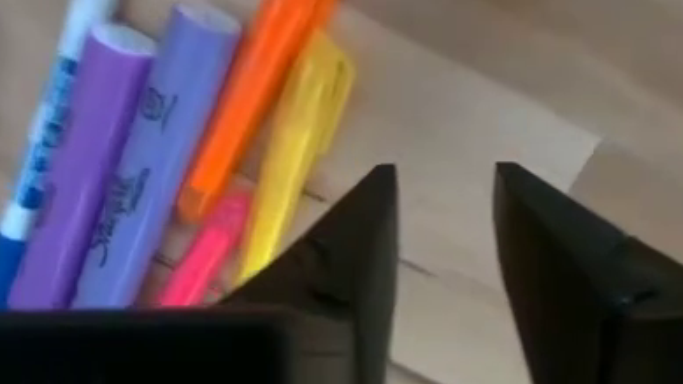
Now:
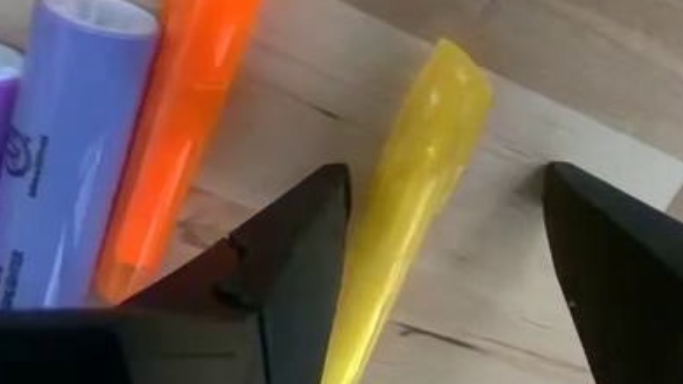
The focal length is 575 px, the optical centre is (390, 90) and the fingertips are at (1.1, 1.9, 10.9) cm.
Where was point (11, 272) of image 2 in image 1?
[140, 181]
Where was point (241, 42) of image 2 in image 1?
[294, 49]
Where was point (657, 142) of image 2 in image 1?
[575, 120]
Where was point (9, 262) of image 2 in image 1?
[139, 174]
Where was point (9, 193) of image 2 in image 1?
[142, 130]
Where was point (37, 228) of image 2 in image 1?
[158, 155]
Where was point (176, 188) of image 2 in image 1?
[238, 143]
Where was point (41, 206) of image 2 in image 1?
[163, 141]
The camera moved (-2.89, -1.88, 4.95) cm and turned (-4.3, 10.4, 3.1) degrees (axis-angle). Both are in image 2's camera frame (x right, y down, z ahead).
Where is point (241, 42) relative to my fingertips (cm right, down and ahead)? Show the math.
Match in image 1: (294, 49)
Lens distortion: small
With the camera's turn undone = (294, 49) rotated by (4.3, -10.4, -3.1) degrees = (177, 11)
Disparity in x = 177 − 241 = -64 px
Pixels from centre = 177 − 390 = -213 px
Depth = (focal length × move right − pixels from centre × move ahead) / disparity = (575 × (-2.89) − (-213) × 4.95) / (-64) = (-1661.75 − (-1054.35)) / (-64) = -607.4 / (-64) = 9.5 cm
Right of the camera = (x − centre x) × depth / focal length = (241 − 390) × 9.5 / 575 = -2.5 cm
Down from the camera = (y − centre y) × depth / focal length = (42 − 90) × 9.5 / 575 = -0.8 cm
From the fingertips = (right, down, depth) − fingertips = (-2.5, -0.8, 9.5) − (1.1, 1.9, 10.9) = (-3.6, -2.7, -1.4) cm
Would closing now pinch that exact spot? no
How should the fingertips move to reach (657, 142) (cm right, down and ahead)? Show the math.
Match in image 1: (575, 120)
Lens distortion: small
With the camera's turn undone = (575, 120) rotated by (4.3, -10.4, -3.1) degrees = (465, 70)
Disparity in x = 465 − 657 = -192 px
Pixels from centre = 465 − 390 = 75 px
Depth = (focal length × move right − pixels from centre × move ahead) / disparity = (575 × (-2.89) − 75 × 4.95) / (-192) = (-1661.75 − 371.25) / (-192) = -2033 / (-192) = 10.6 cm
Right of the camera = (x − centre x) × depth / focal length = (657 − 390) × 10.6 / 575 = 4.9 cm
Down from the camera = (y − centre y) × depth / focal length = (142 − 90) × 10.6 / 575 = 1.0 cm
From the fingertips = (right, down, depth) − fingertips = (4.9, 1.0, 10.6) − (1.1, 1.9, 10.9) = (3.8, -0.9, -0.3) cm
Would closing now pinch that exact spot? maybe
